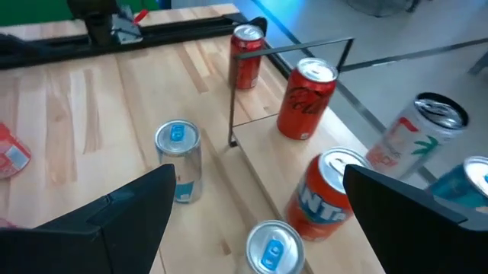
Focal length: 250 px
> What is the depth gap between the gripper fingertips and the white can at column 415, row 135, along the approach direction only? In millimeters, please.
146 mm
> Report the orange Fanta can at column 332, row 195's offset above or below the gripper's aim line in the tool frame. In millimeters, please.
Down: 76 mm
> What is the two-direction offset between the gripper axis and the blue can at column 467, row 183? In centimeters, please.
Right: 20.1 cm / down: 6.8 cm
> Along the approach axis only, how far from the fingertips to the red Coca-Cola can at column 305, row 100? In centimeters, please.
23.6 cm
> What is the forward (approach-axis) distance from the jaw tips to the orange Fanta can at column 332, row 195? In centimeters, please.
9.7 cm
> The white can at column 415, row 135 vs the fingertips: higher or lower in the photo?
Higher
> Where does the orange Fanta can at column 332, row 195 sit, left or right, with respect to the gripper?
Right
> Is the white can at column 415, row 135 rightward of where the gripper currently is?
Yes
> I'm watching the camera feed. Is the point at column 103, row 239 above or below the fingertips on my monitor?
Below
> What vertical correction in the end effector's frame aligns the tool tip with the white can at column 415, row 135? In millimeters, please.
Down: 36 mm
